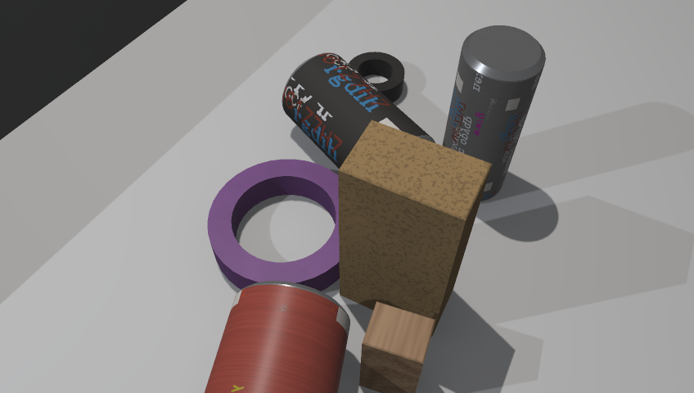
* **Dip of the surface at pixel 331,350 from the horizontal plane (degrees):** 57
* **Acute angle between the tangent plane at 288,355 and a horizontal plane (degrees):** 15
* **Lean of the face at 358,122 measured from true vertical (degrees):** 66
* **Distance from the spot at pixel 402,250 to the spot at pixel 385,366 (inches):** 2.7
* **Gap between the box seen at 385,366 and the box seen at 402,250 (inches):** 0.8
